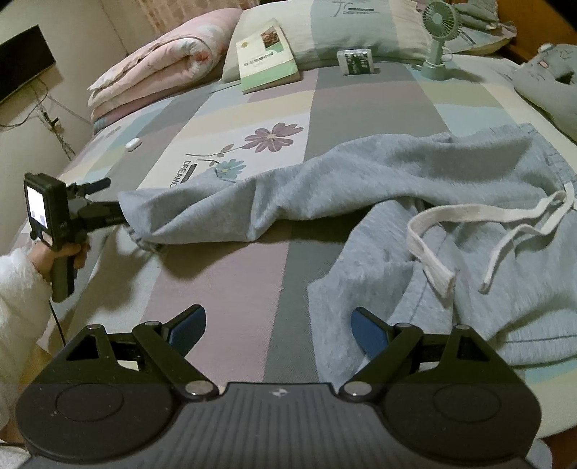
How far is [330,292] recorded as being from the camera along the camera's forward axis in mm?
157

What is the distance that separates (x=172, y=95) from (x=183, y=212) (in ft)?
3.10

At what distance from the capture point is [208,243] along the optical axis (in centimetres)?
33.1

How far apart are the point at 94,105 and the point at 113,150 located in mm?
649

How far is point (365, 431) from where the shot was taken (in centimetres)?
4.2

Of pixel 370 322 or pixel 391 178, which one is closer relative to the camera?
pixel 370 322

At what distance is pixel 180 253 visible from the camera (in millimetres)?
337

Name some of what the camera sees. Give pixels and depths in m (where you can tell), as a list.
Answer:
- rolled pink quilt (162, 68): 0.834 m
- small desk fan (439, 32)
- bed (252, 108): 0.567 m
- book (267, 58): 0.623 m
- dark wall-mounted screen (21, 61)
- plush cushion (548, 83)

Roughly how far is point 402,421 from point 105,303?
40.0 cm

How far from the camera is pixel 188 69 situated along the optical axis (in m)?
0.81

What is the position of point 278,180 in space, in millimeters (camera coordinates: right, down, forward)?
(-1, -72, 282)

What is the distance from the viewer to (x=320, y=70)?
24.60 inches

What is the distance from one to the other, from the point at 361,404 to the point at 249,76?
791 mm

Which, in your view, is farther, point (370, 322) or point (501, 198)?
point (501, 198)

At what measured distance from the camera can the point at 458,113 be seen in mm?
358

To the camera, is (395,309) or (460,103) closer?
(395,309)

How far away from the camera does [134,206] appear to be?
28.2cm

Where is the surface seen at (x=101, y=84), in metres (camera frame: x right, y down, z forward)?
(-0.875, -0.800, 0.910)
